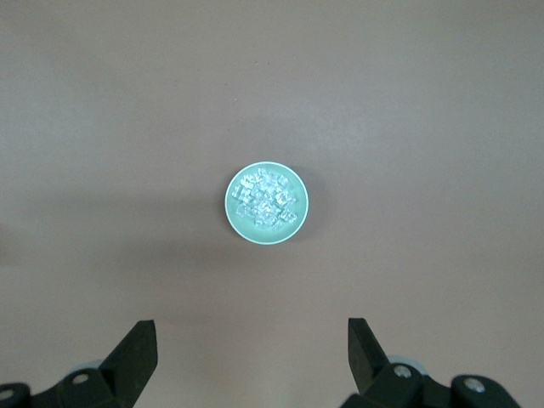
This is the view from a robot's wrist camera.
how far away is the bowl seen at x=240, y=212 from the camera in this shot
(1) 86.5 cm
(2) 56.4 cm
2
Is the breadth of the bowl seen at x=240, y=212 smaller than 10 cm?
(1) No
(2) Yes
1
